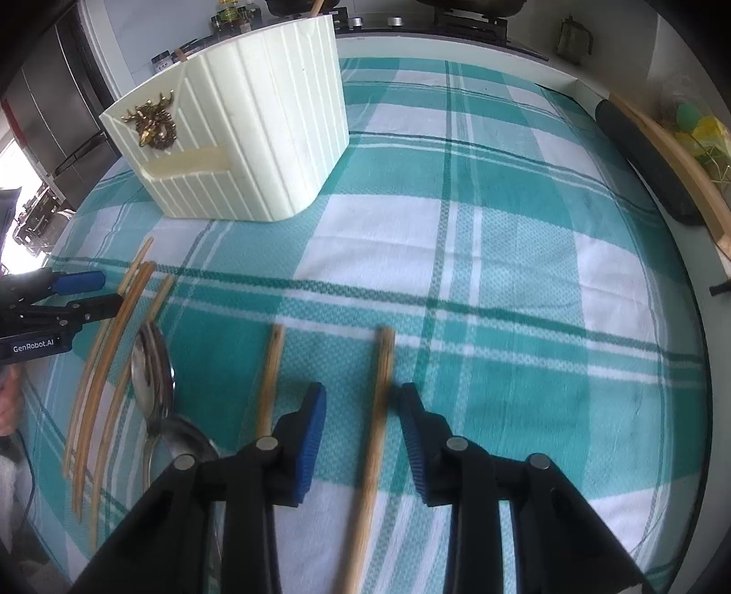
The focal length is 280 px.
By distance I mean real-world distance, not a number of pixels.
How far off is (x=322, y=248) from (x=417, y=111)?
212 millimetres

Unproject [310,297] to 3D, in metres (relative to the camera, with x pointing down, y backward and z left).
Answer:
(-0.010, -0.151, 0.027)

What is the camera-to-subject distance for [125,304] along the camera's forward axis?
0.16m

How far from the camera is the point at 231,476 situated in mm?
62

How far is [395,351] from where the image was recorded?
134 millimetres

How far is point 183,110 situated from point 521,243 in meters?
0.21

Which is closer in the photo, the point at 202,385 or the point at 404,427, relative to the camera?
the point at 404,427

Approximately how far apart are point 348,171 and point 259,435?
0.19 meters

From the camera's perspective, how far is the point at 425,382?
0.13 meters

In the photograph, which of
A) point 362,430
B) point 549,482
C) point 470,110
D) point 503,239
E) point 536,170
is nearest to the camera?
point 549,482

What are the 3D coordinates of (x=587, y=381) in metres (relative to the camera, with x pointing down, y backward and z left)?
(0.036, -0.114, -0.124)

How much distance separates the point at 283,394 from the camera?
0.426 feet

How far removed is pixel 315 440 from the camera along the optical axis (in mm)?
96

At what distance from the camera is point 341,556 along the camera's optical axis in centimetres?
9.3

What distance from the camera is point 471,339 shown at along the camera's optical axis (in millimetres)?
133

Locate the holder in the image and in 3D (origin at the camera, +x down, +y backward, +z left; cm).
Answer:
(256, 137), at (-9.4, -11.9, 5.5)

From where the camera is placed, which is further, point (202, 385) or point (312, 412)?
point (202, 385)

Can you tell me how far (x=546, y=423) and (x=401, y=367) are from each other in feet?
0.27
